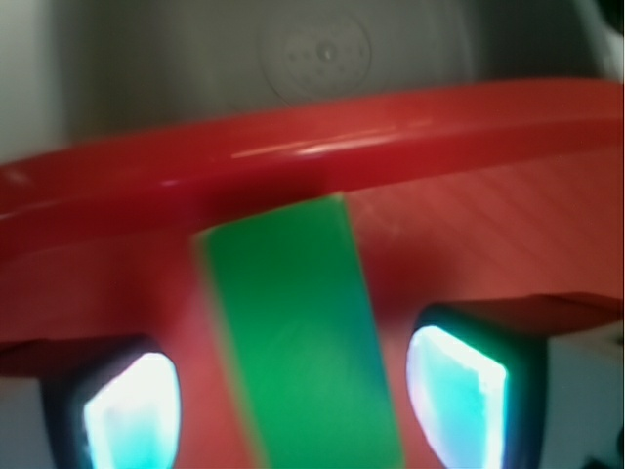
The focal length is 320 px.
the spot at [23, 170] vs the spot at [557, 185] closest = spot at [23, 170]
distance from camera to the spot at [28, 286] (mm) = 83
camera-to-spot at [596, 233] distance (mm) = 102
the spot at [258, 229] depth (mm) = 70
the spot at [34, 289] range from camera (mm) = 83
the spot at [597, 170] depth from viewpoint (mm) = 101
